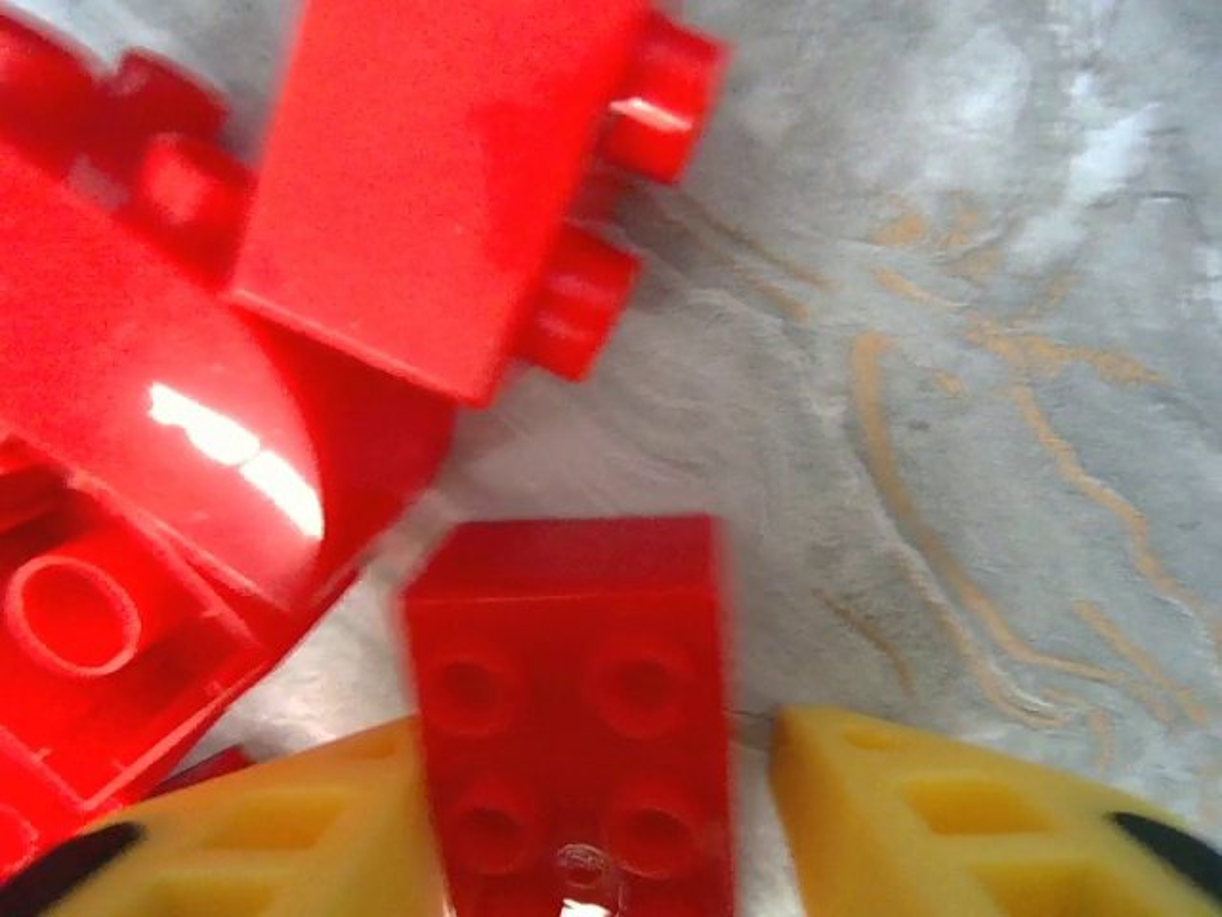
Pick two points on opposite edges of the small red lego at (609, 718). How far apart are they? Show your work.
Physical size ≈ 3.0 cm
Edges: (422, 727), (723, 714)
Size in pixels = √((723 - 422)² + (727 - 714)²) = 301 px
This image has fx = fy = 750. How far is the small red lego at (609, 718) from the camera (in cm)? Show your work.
Distance = focal length × physical size / size in pixels = 750 × 3.0 / 301 = 7.5 cm
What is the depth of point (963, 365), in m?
0.08
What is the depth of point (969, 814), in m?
0.07
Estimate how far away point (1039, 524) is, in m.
0.08
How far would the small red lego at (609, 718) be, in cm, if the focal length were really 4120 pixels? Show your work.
Distance = focal length × physical size / size in pixels = 4120 × 3.0 / 301 = 41.1 cm
